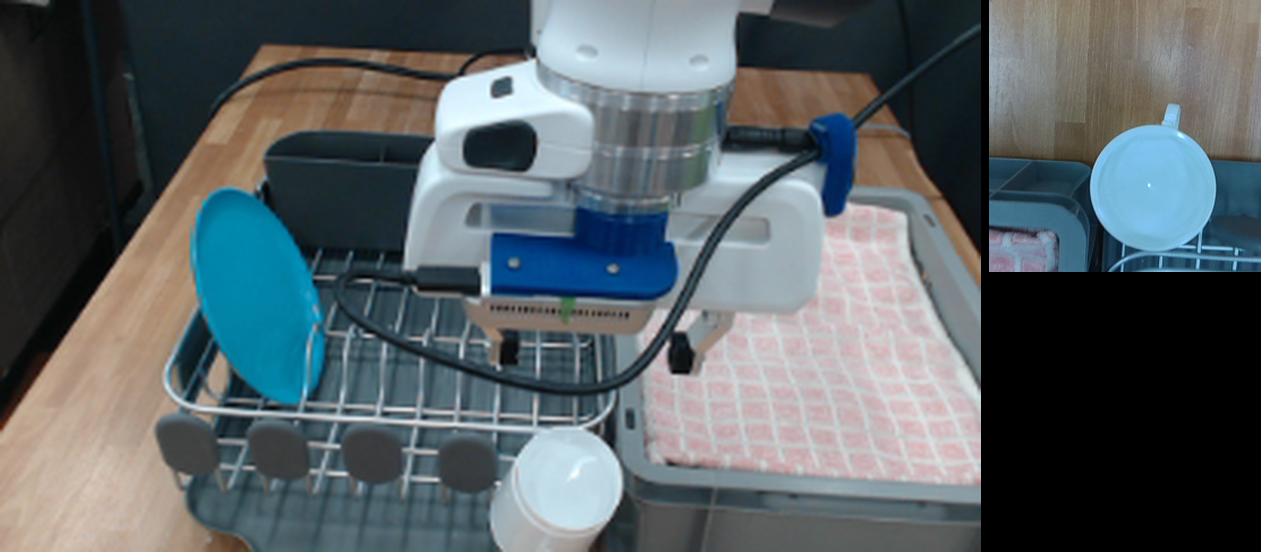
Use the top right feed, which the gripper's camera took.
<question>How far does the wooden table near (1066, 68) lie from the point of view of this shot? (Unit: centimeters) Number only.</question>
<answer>30</answer>
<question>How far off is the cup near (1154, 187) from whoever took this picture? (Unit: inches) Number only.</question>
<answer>8</answer>
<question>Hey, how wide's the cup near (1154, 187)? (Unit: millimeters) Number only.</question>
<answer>65</answer>
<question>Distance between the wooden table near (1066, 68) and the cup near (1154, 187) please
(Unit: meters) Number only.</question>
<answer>0.16</answer>
